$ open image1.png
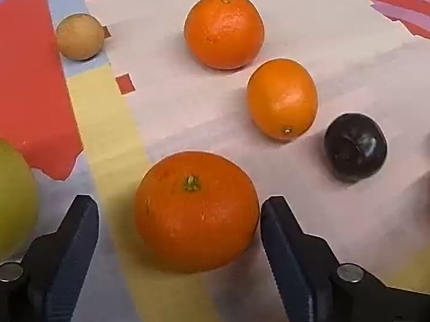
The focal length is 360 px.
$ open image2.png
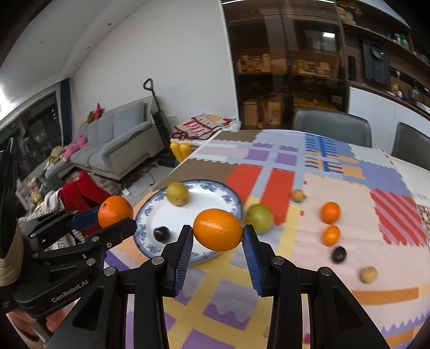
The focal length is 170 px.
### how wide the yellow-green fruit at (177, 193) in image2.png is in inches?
Somewhere near 1.9 in.

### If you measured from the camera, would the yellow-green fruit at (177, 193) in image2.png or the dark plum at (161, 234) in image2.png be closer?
The dark plum is closer.

